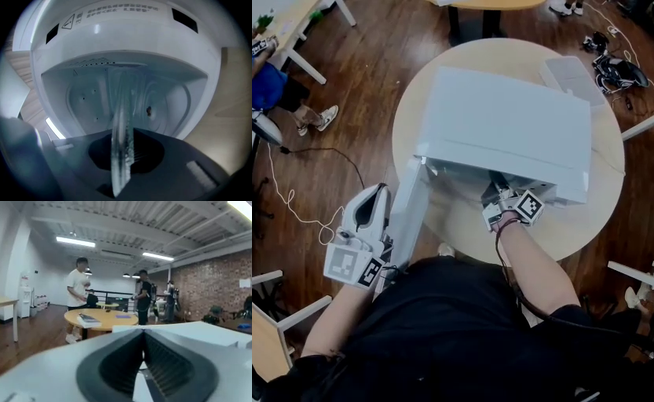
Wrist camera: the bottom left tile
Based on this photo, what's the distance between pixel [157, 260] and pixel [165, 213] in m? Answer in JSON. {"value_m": 2.61}
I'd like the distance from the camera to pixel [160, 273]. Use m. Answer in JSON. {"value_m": 4.79}
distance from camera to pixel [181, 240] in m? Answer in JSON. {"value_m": 2.87}
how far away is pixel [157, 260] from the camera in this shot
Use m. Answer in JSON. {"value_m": 4.49}
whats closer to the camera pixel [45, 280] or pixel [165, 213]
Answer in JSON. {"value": "pixel [165, 213]"}
